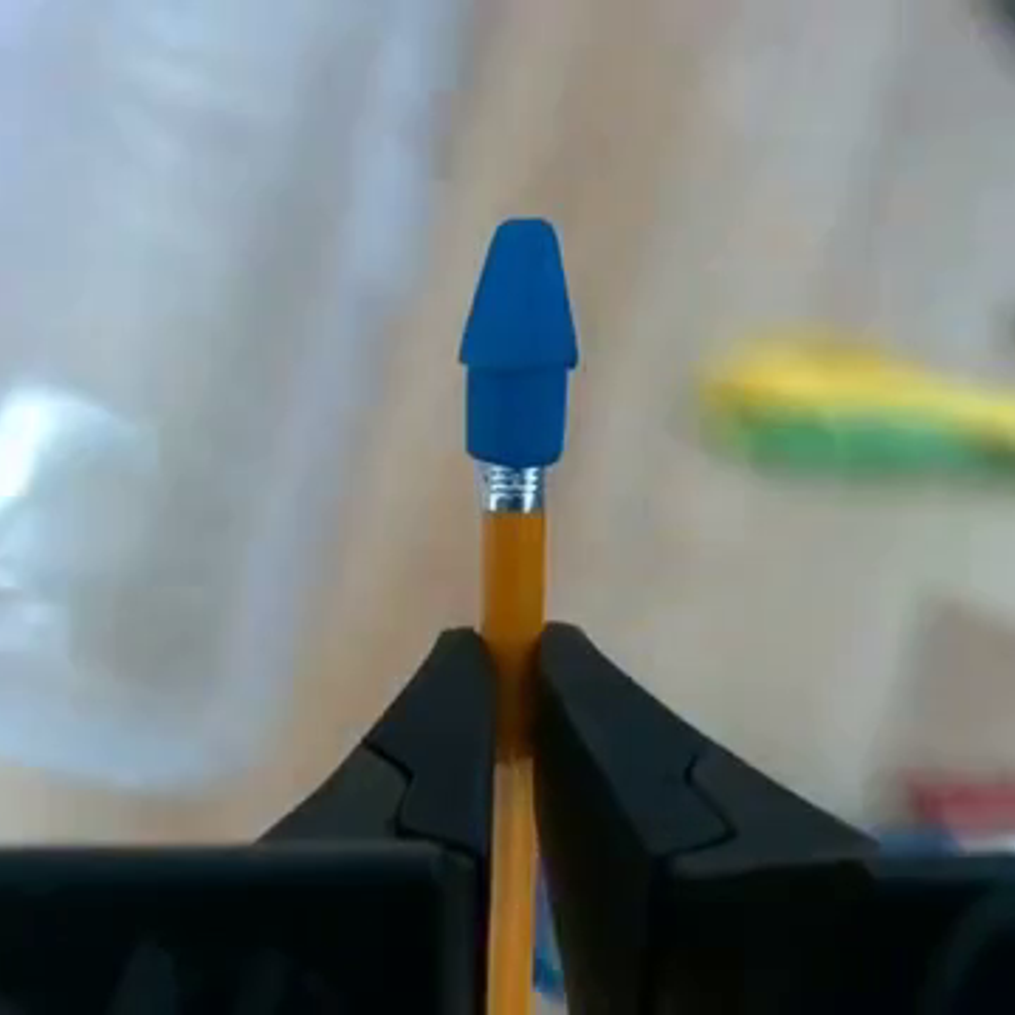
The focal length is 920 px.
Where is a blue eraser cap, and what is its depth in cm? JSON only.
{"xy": [520, 348], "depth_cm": 9.1}
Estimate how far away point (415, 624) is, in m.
0.196
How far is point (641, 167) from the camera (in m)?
0.208
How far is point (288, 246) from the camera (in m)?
0.197
